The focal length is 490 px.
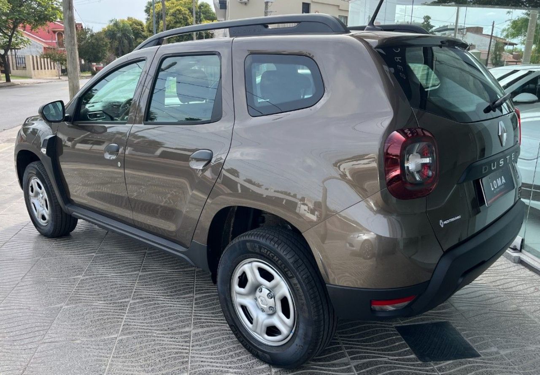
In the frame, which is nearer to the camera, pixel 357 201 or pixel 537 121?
pixel 357 201

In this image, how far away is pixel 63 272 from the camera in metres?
4.00

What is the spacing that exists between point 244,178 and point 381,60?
0.91 m

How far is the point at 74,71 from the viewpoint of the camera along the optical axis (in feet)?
35.9

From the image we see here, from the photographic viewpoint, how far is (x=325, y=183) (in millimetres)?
2285

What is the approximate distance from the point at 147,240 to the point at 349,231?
1739 mm

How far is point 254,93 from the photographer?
273cm

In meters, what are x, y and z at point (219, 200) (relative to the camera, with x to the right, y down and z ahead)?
(-0.29, 0.07, 2.77)

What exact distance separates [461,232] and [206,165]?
4.66ft

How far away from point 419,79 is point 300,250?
1019 mm

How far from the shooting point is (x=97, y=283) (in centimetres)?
380

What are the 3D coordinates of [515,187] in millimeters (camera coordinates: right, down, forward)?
(1468, 0, 2920)

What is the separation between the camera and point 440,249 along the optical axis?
2281mm

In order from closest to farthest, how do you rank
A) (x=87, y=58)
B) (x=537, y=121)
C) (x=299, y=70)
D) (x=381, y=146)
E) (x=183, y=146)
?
(x=381, y=146)
(x=299, y=70)
(x=183, y=146)
(x=537, y=121)
(x=87, y=58)

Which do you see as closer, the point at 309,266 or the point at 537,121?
the point at 309,266

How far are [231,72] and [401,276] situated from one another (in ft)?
4.91

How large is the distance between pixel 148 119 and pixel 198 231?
36.2 inches

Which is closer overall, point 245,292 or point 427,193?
point 427,193

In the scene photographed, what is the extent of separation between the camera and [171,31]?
3361 mm

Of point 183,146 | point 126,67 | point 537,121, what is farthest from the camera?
point 537,121

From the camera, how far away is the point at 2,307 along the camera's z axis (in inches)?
136

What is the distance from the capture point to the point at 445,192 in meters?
2.28

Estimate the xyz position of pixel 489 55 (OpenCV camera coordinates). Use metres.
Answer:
(2.65, -1.59, 5.89)
